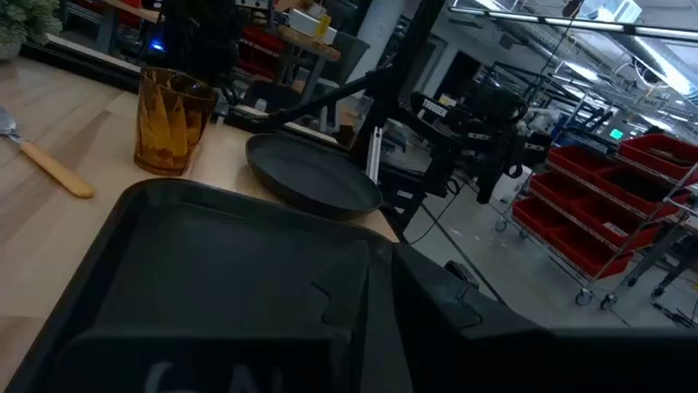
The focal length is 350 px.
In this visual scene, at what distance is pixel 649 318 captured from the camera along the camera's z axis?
2739 millimetres

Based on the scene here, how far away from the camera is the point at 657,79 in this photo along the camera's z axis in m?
4.076

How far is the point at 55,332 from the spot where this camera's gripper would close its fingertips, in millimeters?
230

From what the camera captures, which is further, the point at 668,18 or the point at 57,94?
the point at 668,18

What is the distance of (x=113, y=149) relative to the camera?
1.479 ft

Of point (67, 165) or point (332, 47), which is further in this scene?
point (332, 47)

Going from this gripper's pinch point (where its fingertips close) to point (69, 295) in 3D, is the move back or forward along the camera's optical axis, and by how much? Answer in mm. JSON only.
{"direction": "forward", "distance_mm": 128}

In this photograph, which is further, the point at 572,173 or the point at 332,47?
the point at 572,173

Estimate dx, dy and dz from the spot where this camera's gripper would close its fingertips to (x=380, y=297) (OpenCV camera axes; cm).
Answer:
(2.3, 9.5, 30.1)

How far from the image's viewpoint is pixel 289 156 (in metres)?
0.674

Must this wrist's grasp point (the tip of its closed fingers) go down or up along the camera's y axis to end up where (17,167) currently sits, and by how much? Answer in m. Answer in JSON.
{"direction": "up", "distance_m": 0.051}

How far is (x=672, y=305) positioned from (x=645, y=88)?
102.47 inches

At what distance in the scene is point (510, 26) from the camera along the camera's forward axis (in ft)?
14.940

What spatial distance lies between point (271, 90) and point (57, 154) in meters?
2.394

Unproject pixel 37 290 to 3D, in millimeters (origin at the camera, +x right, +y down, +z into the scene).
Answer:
(-224, 65, 249)

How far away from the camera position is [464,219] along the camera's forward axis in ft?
10.771

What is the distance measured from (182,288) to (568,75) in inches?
206.88

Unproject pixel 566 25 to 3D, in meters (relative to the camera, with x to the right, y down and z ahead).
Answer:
(2.592, -2.100, 4.218)

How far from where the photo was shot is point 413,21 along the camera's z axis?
69.7 centimetres

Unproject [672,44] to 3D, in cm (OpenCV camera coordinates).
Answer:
(350.9, -170.1, 383.4)

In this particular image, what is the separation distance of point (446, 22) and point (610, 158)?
3003 millimetres

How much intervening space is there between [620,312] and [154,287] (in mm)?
3298

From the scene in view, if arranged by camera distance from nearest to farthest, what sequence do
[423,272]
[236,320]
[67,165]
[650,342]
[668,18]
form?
1. [650,342]
2. [423,272]
3. [236,320]
4. [67,165]
5. [668,18]

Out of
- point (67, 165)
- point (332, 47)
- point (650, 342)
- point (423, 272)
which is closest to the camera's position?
point (650, 342)

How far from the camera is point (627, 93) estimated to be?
13.769 ft

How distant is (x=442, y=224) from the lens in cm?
294.5

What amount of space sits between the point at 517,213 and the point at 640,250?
2.966ft
